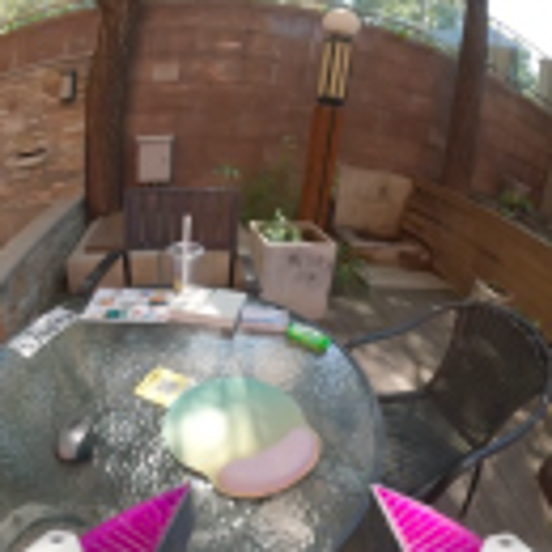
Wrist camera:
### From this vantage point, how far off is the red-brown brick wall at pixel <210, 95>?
3227 millimetres.

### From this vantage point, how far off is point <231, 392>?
609 millimetres.

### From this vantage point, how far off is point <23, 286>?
1843 millimetres.

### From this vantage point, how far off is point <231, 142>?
3475 millimetres.

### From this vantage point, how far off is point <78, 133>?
2852 millimetres.

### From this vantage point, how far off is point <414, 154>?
3850 millimetres.

